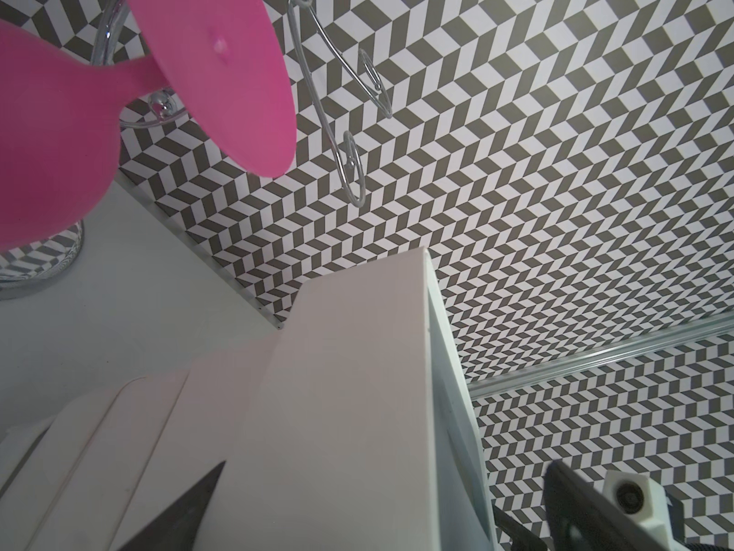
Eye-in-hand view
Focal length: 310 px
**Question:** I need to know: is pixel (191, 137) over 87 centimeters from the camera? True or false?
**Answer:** false

